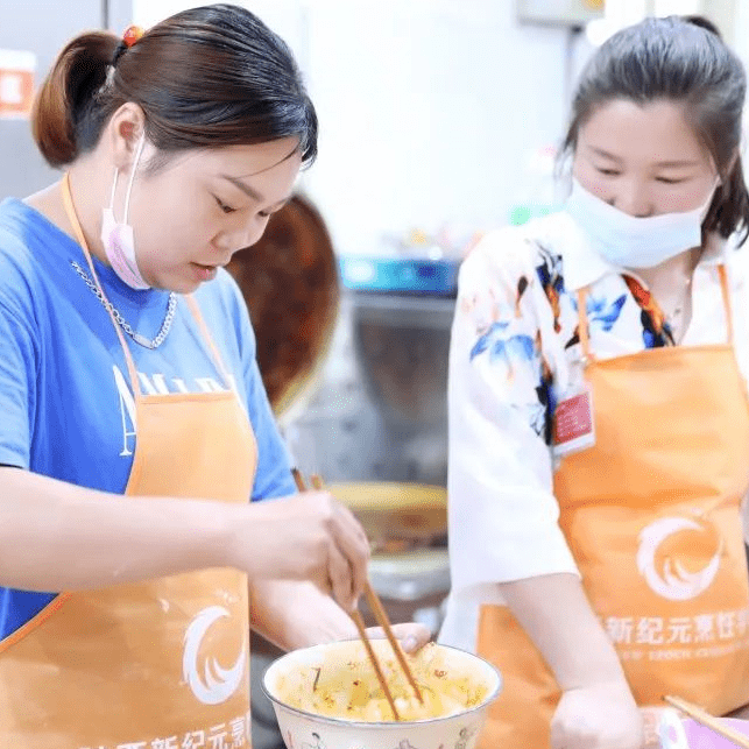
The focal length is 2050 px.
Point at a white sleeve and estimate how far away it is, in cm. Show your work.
Pixel: (499, 430)
Opposite edges: (490, 238), (506, 580)
Apparent span = sqrt((506 - 490)^2 + (580 - 238)^2) = 342 px
Actual span: about 31.9 cm
Distance = focal length * actual span / apparent span = 2050 * 31.9 / 342 = 191.2 cm
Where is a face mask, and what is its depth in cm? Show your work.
Pixel: (122, 231)
Opposite edges: (126, 284), (140, 136)
Apparent span = sqrt((140 - 126)^2 + (284 - 136)^2) = 149 px
Actual span: about 12.0 cm
Distance = focal length * actual span / apparent span = 2050 * 12.0 / 149 = 165.1 cm
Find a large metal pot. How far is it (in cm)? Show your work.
Pixel: (290, 301)
Opposite edges: (290, 419), (292, 198)
Apparent span = sqrt((292 - 290)^2 + (419 - 198)^2) = 221 px
Actual span: about 34.3 cm
Distance = focal length * actual span / apparent span = 2050 * 34.3 / 221 = 318.2 cm
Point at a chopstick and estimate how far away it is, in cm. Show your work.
Pixel: (358, 620)
Opposite edges: (297, 468), (397, 720)
Apparent span = sqrt((397 - 297)^2 + (720 - 468)^2) = 271 px
Actual span: about 20.9 cm
Distance = focal length * actual span / apparent span = 2050 * 20.9 / 271 = 158.1 cm
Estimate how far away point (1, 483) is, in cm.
146.4
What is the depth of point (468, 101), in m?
4.04
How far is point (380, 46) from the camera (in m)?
3.77
